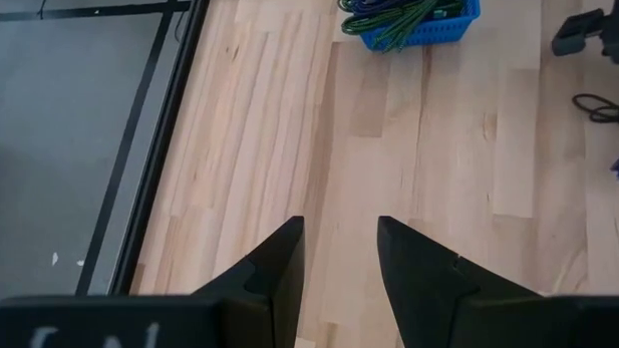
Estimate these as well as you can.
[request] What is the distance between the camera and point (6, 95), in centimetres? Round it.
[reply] Point (6, 95) sits about 204 centimetres away.
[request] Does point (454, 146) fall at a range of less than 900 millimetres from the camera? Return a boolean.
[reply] True
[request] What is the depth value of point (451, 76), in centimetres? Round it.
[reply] About 43 centimetres from the camera.
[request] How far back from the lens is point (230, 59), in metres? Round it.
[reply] I'd estimate 0.54 metres.
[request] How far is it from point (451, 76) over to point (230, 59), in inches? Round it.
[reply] Roughly 14 inches.
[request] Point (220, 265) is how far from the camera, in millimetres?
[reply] 448 millimetres or so.
